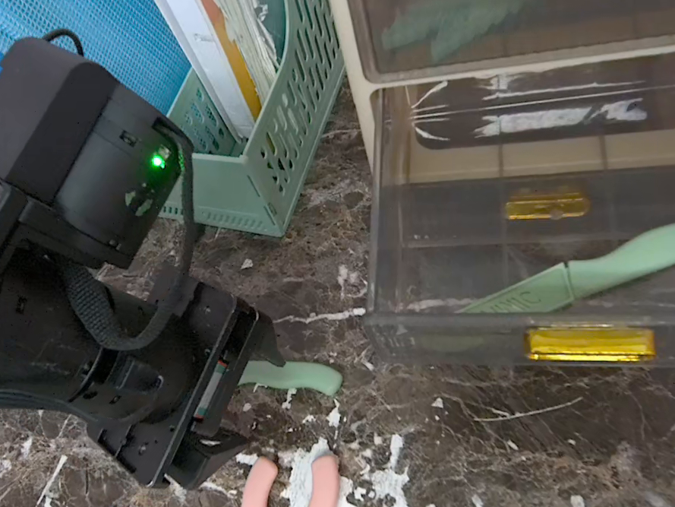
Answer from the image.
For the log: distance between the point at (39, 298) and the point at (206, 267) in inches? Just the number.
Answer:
10.2
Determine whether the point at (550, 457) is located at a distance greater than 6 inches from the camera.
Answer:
yes
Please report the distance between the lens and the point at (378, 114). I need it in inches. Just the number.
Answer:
10.6
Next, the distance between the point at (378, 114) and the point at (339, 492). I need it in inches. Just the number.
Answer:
8.7
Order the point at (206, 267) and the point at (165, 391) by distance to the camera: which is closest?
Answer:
point at (165, 391)
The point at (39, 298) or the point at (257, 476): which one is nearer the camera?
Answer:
point at (39, 298)
